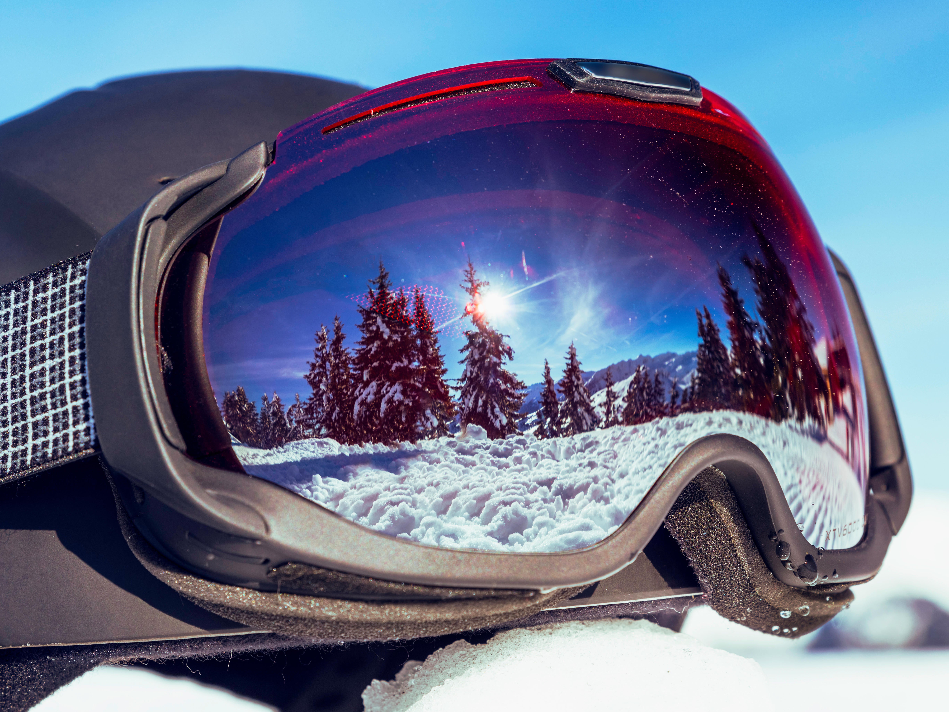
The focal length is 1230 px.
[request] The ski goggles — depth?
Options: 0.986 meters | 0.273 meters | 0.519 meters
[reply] 0.273 meters
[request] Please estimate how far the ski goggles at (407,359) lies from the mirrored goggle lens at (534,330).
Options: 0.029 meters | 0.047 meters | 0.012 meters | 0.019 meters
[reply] 0.029 meters
